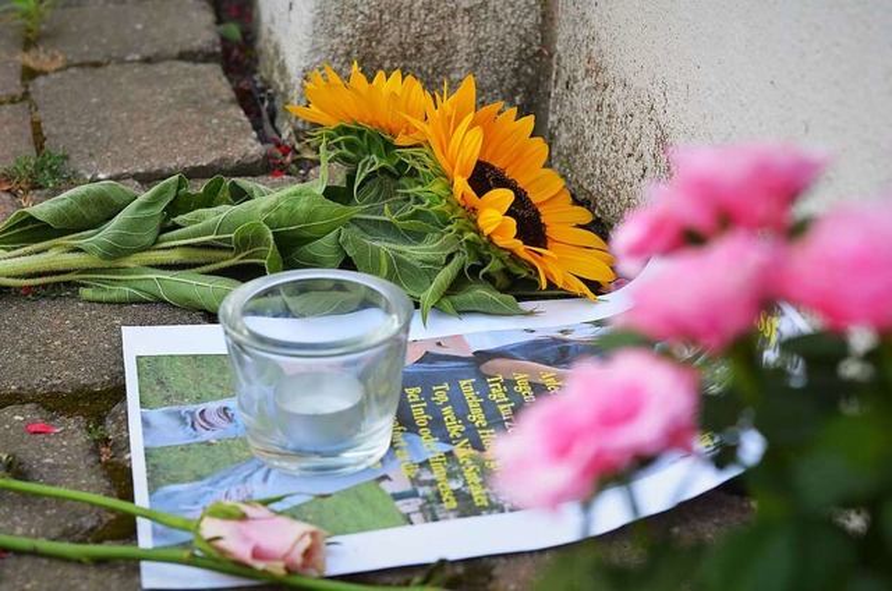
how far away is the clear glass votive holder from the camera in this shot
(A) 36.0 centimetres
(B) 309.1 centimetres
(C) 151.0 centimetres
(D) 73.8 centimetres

D

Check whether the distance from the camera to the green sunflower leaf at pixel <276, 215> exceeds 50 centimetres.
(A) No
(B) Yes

B

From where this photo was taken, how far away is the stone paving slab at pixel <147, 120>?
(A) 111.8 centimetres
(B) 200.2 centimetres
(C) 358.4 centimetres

A

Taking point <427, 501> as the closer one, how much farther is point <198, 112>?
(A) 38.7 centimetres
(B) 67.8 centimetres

A

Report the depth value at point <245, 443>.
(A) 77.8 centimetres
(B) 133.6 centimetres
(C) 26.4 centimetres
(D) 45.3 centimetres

A

